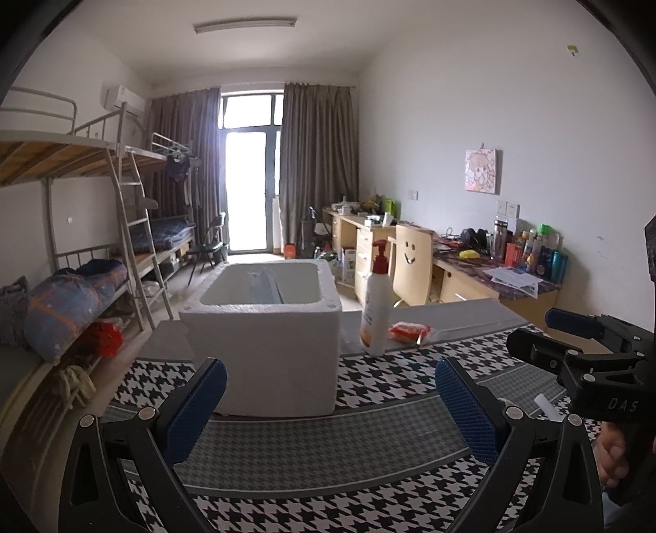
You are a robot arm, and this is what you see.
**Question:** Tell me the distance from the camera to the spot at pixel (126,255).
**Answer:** About 1.45 meters

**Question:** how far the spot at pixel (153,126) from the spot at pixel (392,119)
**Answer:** About 3.46 meters

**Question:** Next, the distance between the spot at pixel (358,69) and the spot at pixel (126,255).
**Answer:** About 3.97 meters

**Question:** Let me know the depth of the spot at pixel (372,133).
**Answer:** About 2.90 meters

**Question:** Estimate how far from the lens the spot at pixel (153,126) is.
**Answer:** About 2.58 meters

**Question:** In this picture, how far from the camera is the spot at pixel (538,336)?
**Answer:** About 0.11 meters

